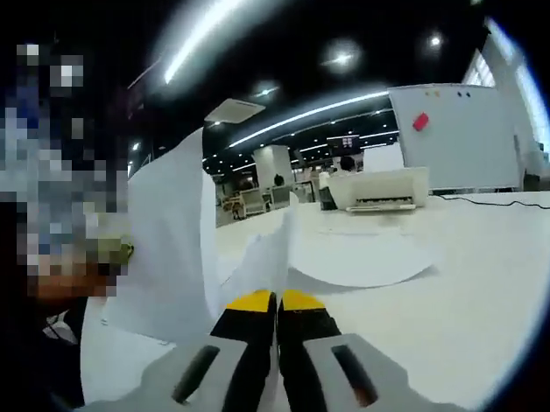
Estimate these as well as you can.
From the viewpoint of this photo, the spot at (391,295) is 7 inches away.
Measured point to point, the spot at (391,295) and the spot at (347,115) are 218 inches apart.
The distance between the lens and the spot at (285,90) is 121 inches.
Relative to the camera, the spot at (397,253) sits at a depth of 11 inches.
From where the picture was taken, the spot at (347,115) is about 180 inches away.
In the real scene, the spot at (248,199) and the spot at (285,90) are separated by 94 inches, point to point.
